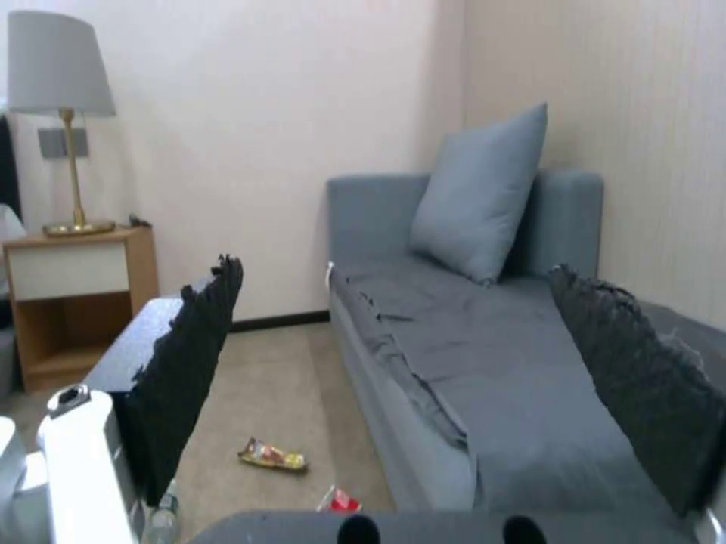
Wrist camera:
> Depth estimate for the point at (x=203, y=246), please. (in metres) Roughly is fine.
1.8 m
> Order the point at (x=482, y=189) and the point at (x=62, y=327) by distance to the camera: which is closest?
The point at (x=482, y=189)
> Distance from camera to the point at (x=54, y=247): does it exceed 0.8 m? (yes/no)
Yes
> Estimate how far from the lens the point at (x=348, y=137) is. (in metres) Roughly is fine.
1.9 m
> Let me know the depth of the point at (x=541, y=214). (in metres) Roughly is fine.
1.3 m
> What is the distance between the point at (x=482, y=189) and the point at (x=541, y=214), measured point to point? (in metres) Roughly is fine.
0.2 m
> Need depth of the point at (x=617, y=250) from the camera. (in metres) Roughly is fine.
1.1 m
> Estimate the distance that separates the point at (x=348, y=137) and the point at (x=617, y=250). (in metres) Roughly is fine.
1.2 m
